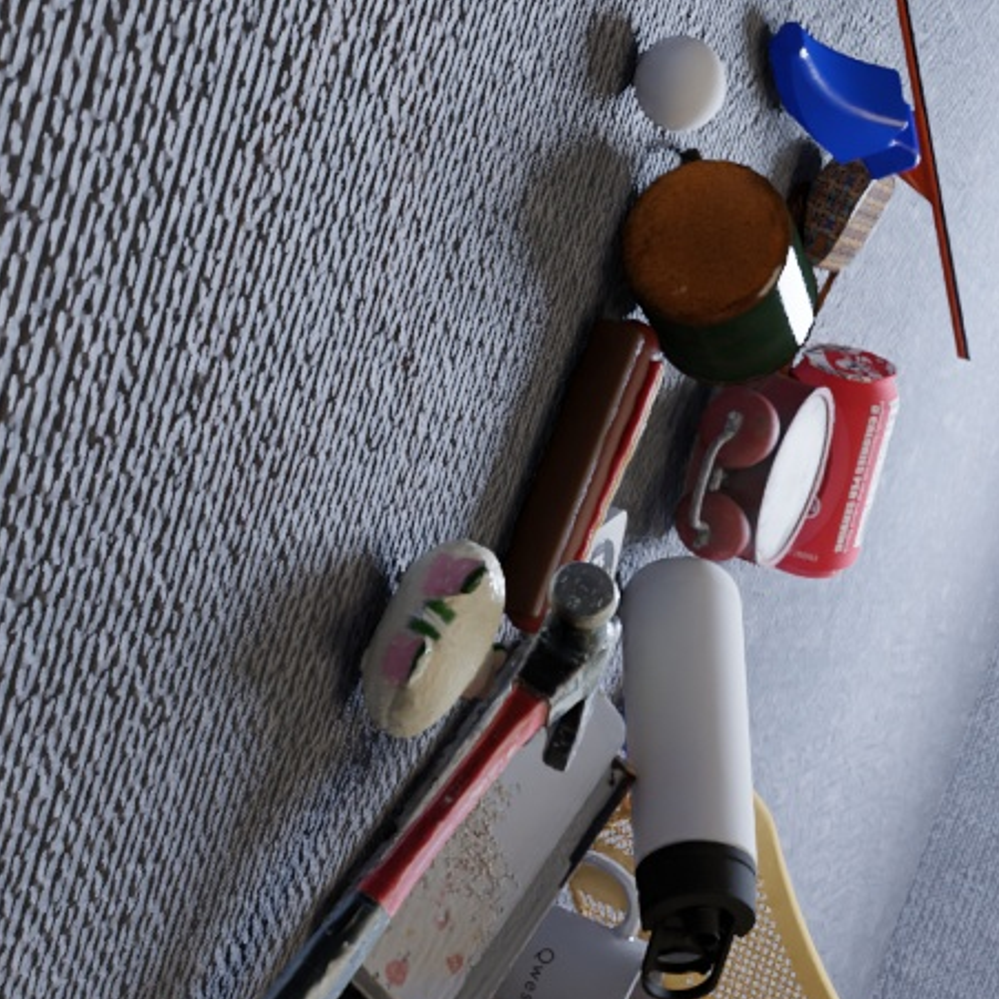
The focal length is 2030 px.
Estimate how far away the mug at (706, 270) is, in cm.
96.6
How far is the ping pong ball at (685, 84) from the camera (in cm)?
88.7
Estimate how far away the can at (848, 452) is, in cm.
133.7
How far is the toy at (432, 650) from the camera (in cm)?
84.0
